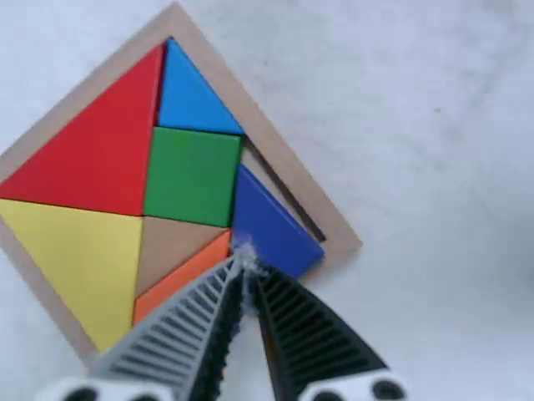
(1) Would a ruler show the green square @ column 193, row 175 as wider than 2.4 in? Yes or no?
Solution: no
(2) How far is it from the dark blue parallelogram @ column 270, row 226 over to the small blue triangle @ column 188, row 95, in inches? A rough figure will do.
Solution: About 2 in, straight-line.
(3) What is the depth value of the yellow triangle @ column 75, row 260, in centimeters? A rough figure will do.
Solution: 15 cm from the camera.
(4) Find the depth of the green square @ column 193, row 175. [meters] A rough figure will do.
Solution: It's about 0.14 m away.
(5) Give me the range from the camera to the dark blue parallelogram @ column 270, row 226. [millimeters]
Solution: Depth: 143 mm.
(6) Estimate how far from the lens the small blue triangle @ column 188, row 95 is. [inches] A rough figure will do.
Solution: It's roughly 6 in from the lens.
